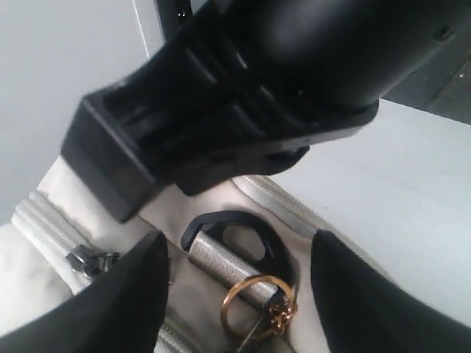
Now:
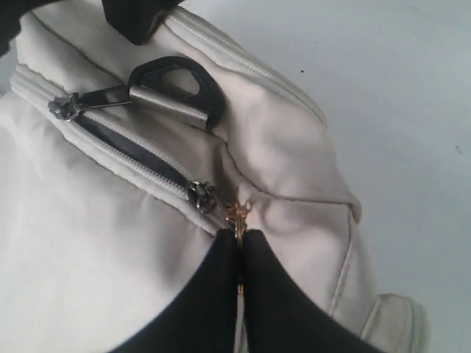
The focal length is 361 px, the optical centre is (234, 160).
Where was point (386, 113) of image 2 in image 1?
[409, 292]
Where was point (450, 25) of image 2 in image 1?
[456, 207]
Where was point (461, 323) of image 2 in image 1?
out of view
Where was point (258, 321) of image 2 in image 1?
on the gripper
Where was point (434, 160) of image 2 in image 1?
out of view
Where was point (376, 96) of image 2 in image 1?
[395, 271]
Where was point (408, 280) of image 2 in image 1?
out of view
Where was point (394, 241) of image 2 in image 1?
out of view
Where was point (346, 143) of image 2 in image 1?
hidden
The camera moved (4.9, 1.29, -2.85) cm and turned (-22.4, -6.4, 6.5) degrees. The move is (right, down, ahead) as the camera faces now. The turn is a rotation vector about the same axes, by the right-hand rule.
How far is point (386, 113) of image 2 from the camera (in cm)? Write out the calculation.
In image 1: (409, 292)
Lens distortion: small
Without the rotation = (409, 292) rotated by (22.4, 6.4, -6.5) degrees = (457, 126)
Parallax in x = 457 − 386 = 71 px
Pixels from centre = 457 − 234 = 223 px
Depth = (focal length × move right − pixels from centre × move ahead) / parallax = (361 × 4.9 − 223 × (-2.85)) / 71 = (1768.9 − (-635.55)) / 71 = 2404.45 / 71 = 33.9 cm
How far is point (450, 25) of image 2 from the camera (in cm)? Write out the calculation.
In image 1: (456, 207)
Lens distortion: small
Without the rotation = (456, 207) rotated by (22.4, 6.4, -6.5) degrees = (523, 30)
Parallax in x = 523 − 450 = 73 px
Pixels from centre = 523 − 234 = 289 px
Depth = (focal length × move right − pixels from centre × move ahead) / parallax = (361 × 4.9 − 289 × (-2.85)) / 73 = (1768.9 − (-823.65)) / 73 = 2592.55 / 73 = 35.5 cm
